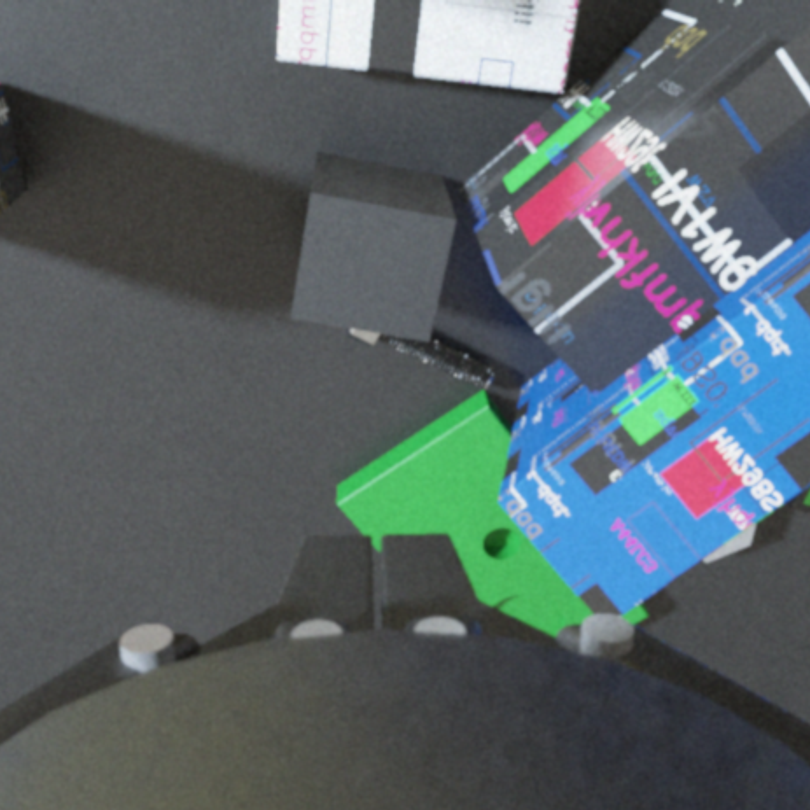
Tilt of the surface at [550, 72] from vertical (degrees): 90
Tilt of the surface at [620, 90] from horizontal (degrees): 90
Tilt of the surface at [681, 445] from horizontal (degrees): 17
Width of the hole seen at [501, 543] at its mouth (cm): 1.2
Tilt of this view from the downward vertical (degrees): 26
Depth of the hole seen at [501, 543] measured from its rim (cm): 0.8
